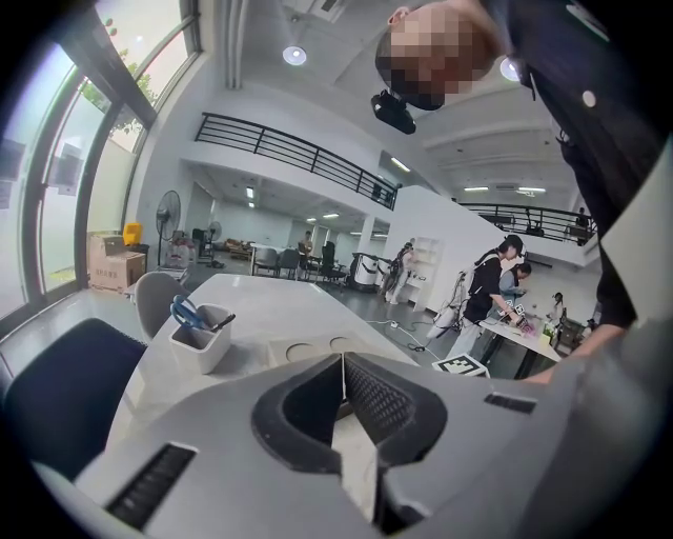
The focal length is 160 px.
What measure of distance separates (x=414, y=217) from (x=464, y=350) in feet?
12.849

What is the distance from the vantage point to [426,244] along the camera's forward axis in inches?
145.53

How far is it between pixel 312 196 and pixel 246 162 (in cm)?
211.8

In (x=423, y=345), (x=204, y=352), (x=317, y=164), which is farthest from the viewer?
(x=317, y=164)

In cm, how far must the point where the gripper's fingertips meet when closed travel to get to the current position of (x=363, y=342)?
33.2

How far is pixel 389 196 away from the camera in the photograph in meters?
5.413

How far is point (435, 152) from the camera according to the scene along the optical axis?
15.662ft

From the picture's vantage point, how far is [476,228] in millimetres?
2726

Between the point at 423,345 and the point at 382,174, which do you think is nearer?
the point at 423,345

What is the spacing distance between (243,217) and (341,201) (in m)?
4.225

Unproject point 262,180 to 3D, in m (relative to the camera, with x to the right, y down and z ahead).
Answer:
(-2.121, -2.535, 3.801)

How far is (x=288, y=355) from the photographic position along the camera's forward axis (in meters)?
0.294

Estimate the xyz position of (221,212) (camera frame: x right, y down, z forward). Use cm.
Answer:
(-462.3, -234.9, 519.6)

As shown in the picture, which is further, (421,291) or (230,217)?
(230,217)

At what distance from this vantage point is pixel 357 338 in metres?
0.420

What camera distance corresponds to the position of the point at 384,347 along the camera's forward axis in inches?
19.30

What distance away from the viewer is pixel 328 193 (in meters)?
3.908

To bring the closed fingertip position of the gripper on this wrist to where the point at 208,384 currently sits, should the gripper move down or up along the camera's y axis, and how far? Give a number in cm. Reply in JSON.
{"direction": "down", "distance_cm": 14.9}

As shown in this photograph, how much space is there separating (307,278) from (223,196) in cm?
486.8

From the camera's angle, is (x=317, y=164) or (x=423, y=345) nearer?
(x=423, y=345)

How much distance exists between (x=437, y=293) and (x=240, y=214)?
7281 mm

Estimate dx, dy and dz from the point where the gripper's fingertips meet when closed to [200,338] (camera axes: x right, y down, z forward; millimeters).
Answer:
(-289, 82, 137)

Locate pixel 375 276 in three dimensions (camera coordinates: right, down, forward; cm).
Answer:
(104.6, 13.2, 439.2)

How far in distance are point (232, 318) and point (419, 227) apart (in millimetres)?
4617

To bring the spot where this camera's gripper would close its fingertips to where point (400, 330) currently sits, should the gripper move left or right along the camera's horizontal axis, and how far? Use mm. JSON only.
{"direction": "right", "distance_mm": 966}

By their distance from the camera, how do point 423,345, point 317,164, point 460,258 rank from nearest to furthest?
point 423,345 → point 460,258 → point 317,164

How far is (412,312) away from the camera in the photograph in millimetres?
3436
